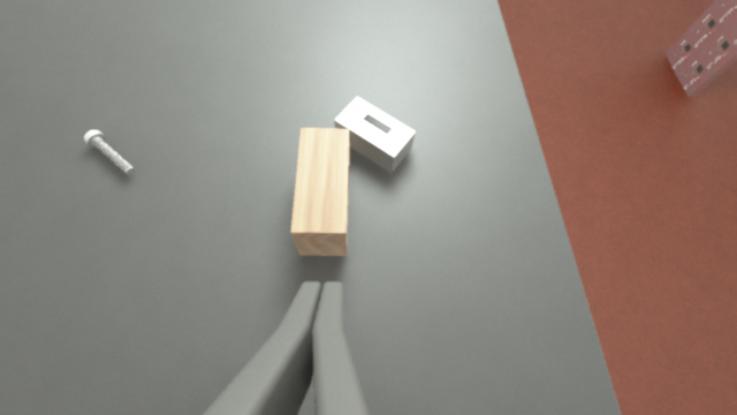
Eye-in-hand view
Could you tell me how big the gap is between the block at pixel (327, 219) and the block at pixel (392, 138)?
0.6 inches
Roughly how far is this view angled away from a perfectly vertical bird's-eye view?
26 deg
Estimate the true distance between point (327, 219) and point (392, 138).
4.1 inches
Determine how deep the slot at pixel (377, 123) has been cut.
0.5 inches
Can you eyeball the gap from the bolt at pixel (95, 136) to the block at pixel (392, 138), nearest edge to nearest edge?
7.0 inches
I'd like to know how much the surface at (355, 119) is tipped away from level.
0 deg
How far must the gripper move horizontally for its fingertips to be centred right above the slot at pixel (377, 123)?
7.4 inches
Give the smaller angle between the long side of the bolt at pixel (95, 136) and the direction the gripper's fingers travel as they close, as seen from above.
39 deg
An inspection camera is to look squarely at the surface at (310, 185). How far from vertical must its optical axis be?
0 deg
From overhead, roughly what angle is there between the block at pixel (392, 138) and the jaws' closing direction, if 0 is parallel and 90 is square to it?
36 deg
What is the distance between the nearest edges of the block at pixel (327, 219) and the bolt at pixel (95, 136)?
5.8 inches
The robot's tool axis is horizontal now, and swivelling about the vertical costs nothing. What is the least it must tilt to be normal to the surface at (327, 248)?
0 deg
